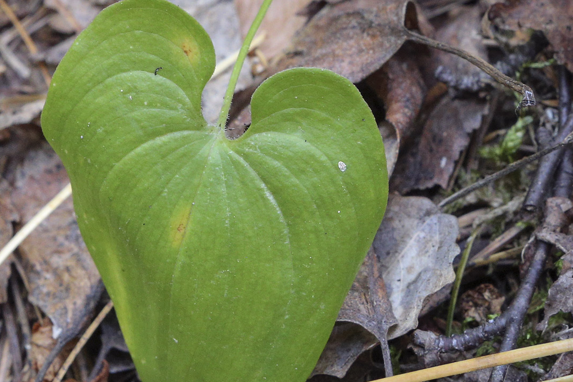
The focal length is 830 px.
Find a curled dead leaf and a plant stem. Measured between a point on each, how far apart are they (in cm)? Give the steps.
Curled dead leaf: at (354, 33), depth ≈ 12.6 cm
Plant stem: at (459, 282), depth ≈ 11.2 cm
Difference in the image plane ≈ 3.9 cm
Depth difference = 12.6 − 11.2 = 1.4 cm
Distance = √(difference in the image plane² + depth difference²) = √(3.9² + 1.4²) = 4.1 cm
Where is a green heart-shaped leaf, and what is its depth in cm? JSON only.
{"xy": [212, 206], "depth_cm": 9.5}
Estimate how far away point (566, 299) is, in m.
0.103
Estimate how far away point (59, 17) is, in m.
0.160
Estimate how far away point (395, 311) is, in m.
0.108
